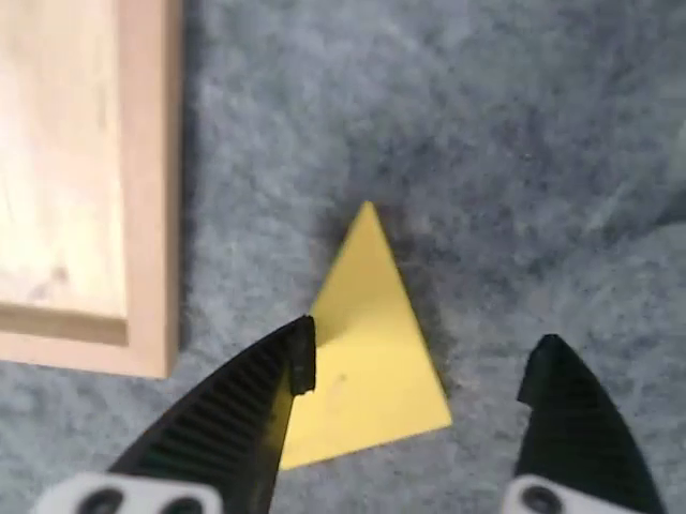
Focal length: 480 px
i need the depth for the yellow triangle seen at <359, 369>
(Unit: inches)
About 5.3 in.
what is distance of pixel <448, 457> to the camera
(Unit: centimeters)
It's roughly 15.4 cm from the lens.
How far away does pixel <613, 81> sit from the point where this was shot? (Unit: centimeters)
Maybe 10.5 cm.
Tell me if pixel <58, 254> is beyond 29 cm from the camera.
nope
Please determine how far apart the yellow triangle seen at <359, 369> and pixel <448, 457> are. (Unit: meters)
I'd say 0.047 m.
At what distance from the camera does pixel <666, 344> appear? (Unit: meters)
Its depth is about 0.133 m.
